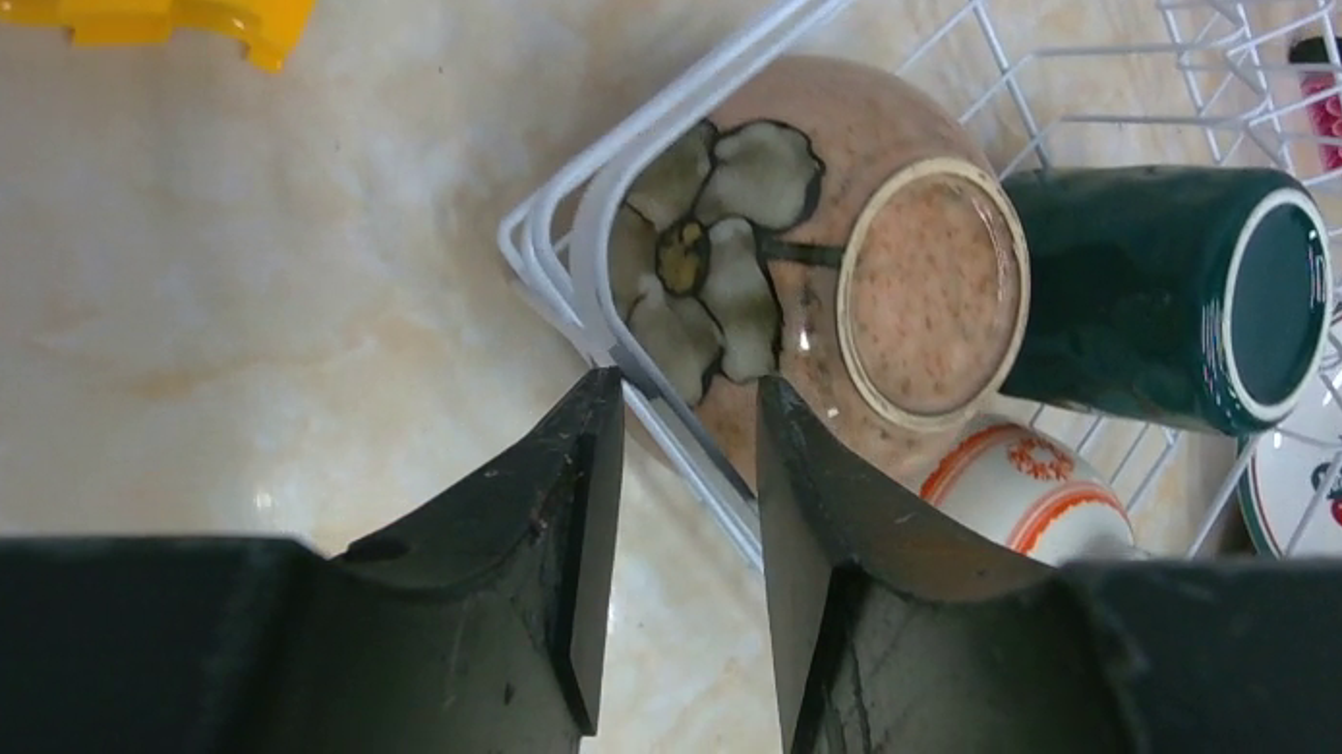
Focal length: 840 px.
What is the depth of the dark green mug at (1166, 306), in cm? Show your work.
Real size: about 7.9 cm
Endpoints: (1166, 423), (1168, 166)
Size in the image = sqrt((1168 - 1166)^2 + (423 - 166)^2) = 257 px
Distance from the camera = focal length * real size / size in the image = 840 * 7.9 / 257 = 25.8 cm
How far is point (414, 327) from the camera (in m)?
0.227
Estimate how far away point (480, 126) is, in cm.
23.4
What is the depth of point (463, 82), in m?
0.231
